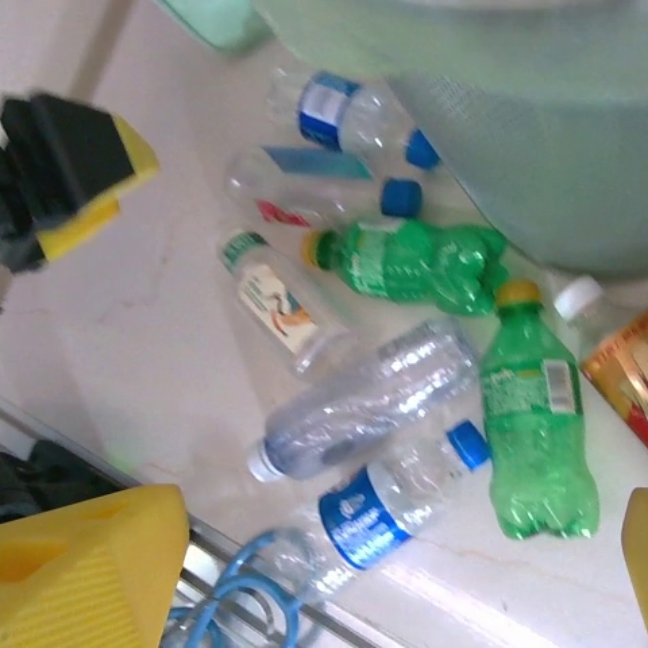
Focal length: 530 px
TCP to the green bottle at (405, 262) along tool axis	26 centimeters.
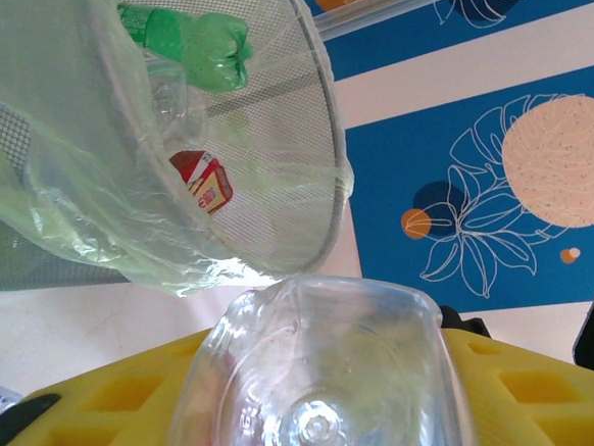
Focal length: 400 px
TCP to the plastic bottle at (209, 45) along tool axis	26 centimeters.
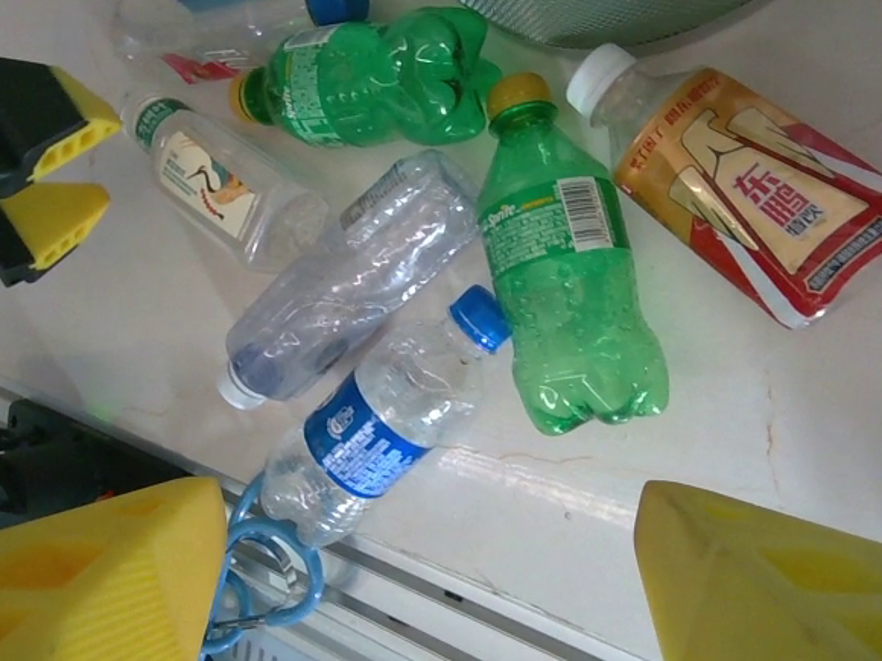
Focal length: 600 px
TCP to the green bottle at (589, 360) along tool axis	13 centimeters.
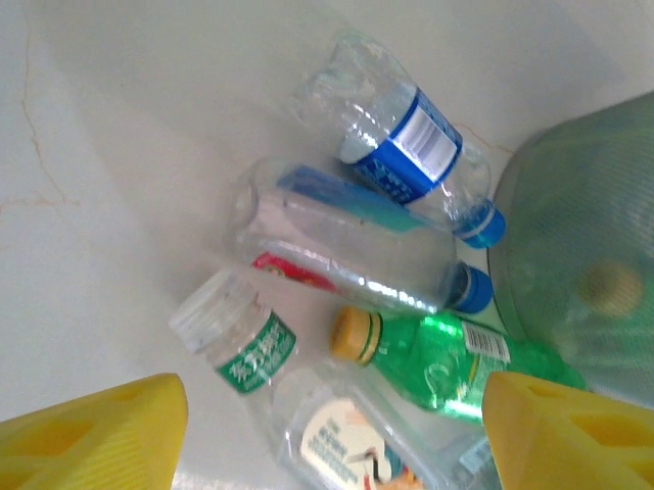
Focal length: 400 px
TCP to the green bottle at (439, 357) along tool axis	10 centimeters.
